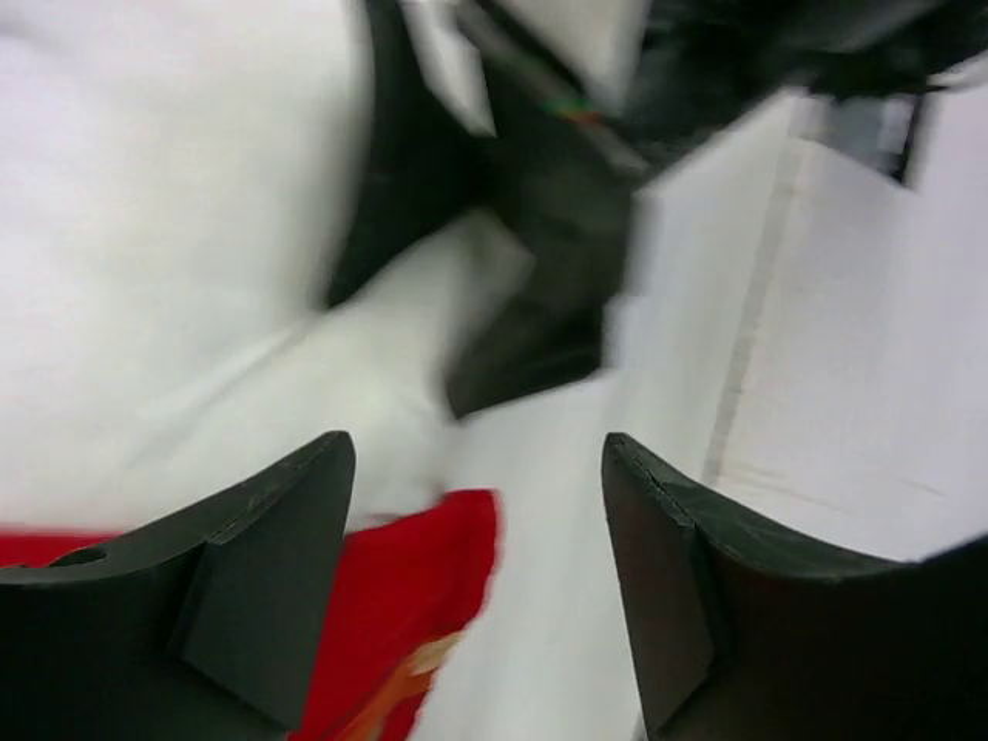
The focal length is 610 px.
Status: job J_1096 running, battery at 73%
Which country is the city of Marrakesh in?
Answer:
Marrakesh is in Morocco.
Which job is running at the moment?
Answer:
The job running is J_1096.
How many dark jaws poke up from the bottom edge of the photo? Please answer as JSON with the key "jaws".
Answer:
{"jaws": 2}
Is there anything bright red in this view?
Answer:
Yes, there is something bright red at the lower left.
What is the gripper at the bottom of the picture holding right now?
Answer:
Nothing, it looks empty
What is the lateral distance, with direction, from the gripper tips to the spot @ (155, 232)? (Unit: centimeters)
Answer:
left by 19.0
